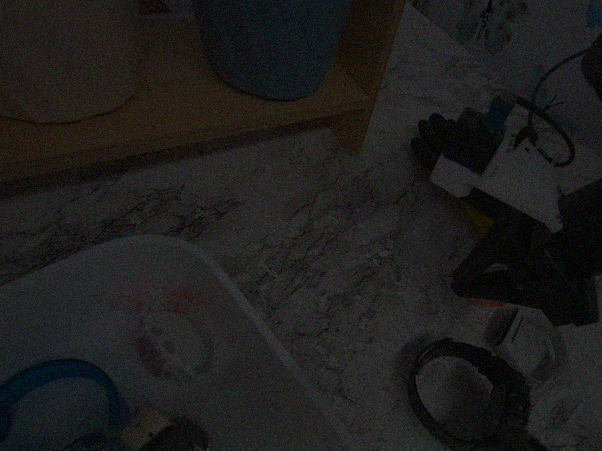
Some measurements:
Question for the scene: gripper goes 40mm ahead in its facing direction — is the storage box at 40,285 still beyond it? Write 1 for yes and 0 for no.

1

